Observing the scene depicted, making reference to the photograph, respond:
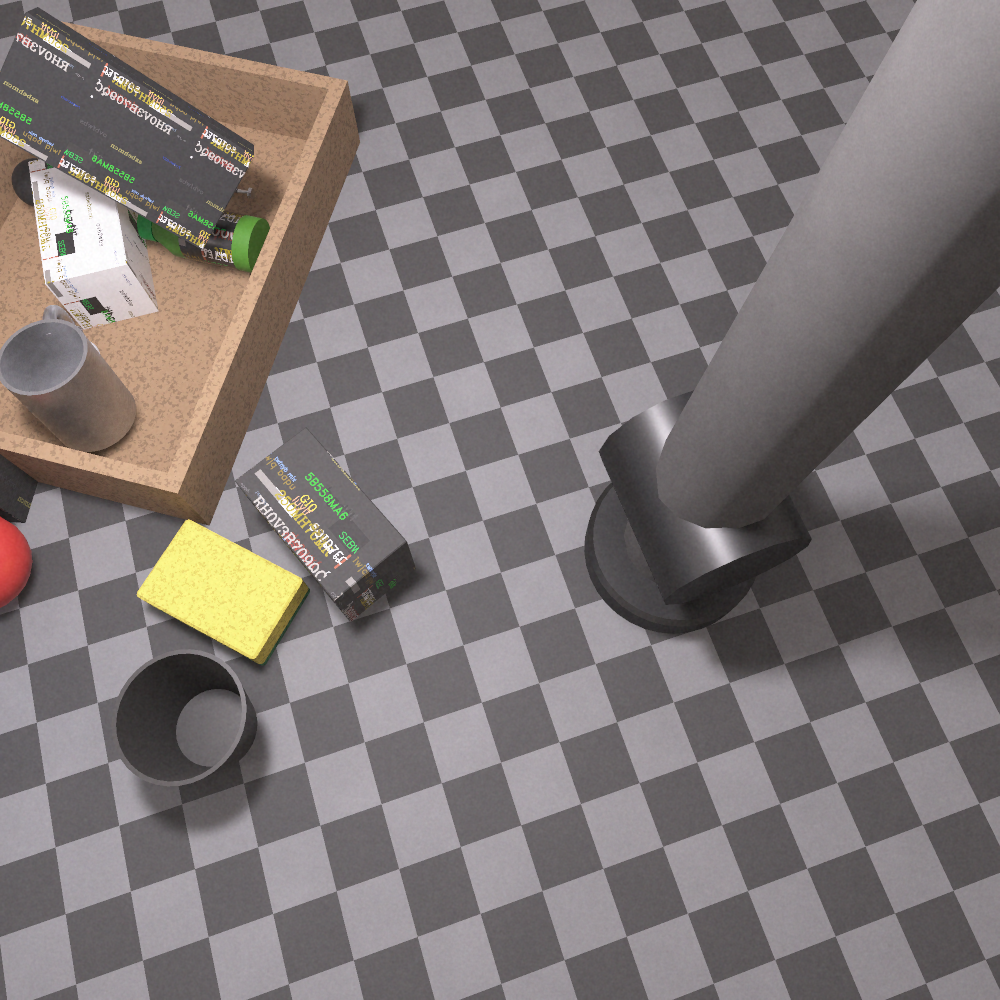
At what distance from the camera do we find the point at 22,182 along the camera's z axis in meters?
0.777

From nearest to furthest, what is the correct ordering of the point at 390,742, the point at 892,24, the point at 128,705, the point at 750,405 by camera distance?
the point at 750,405, the point at 128,705, the point at 390,742, the point at 892,24

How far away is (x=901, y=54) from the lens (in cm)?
26.1

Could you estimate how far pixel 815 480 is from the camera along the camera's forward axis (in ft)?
2.382

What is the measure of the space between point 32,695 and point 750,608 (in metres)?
0.554

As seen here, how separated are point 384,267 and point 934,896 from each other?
0.662m

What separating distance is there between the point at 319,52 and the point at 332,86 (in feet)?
0.475

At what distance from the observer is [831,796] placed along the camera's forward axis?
64.2cm

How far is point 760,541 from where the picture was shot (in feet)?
1.718

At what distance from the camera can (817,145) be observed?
843 millimetres

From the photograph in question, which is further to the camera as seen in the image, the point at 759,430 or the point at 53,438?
the point at 53,438

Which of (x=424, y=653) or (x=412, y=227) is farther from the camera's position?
(x=412, y=227)

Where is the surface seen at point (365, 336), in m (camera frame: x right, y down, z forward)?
(-0.118, -0.143, 0.772)

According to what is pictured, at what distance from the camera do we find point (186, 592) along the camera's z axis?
25.99 inches

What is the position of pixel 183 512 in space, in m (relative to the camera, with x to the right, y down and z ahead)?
(-0.249, 0.010, 0.693)

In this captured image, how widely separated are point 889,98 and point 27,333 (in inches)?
24.37

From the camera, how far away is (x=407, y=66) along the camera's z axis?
876 millimetres
